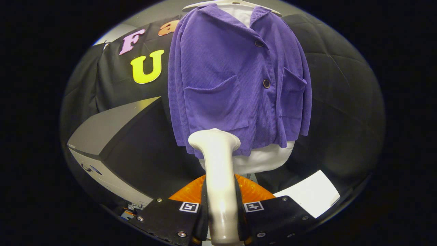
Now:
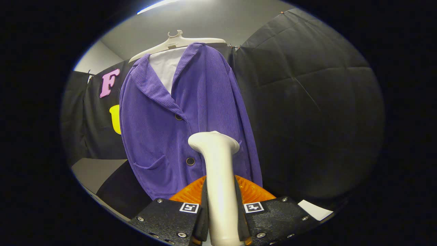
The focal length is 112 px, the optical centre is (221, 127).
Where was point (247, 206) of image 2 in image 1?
on the gripper
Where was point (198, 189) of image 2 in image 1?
on the gripper
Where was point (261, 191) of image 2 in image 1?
on the gripper
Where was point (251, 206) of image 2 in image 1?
on the gripper
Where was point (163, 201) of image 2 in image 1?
on the gripper
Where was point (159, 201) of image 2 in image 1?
on the gripper
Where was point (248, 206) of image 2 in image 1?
on the gripper
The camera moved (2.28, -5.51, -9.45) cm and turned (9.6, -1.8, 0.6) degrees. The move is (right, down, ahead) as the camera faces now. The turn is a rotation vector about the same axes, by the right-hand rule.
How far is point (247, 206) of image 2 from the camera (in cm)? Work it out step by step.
In image 1: it moves with the camera, so can't triangulate
Depth by eye ≈ 6.0 cm
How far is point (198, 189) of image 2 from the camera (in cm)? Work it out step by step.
In image 1: it moves with the camera, so can't triangulate
Depth by eye ≈ 9.7 cm
